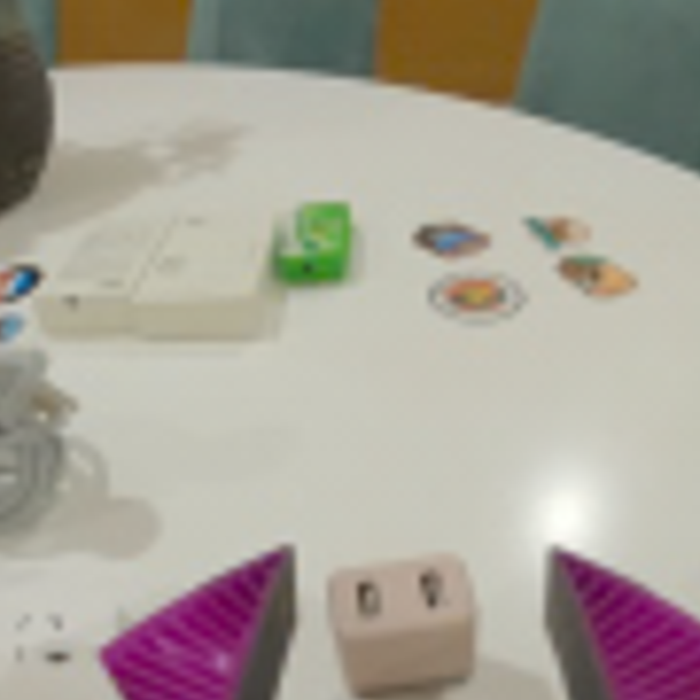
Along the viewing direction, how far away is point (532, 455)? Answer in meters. 0.303 meters
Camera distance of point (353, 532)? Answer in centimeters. 27.6 centimeters
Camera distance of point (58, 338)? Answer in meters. 0.409 meters
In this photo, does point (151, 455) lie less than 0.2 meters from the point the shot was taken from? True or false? False
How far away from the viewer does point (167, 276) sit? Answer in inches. 16.0 inches
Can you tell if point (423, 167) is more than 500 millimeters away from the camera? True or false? True
